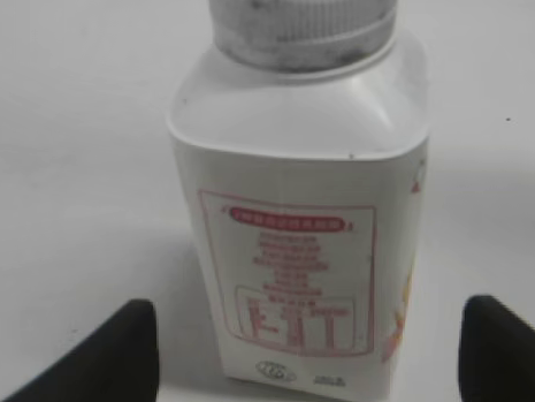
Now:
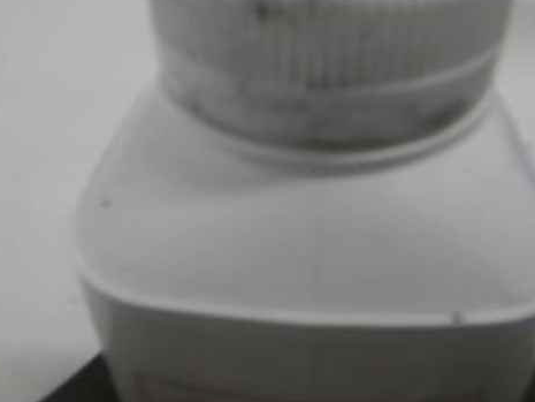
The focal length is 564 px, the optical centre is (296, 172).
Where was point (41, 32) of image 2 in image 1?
out of view
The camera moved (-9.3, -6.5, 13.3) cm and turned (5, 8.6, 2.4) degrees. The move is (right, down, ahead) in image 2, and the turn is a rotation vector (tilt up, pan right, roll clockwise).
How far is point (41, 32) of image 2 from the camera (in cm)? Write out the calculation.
Same point in image 1: out of view, so can't triangulate
Estimated depth ≈ 31.1 cm
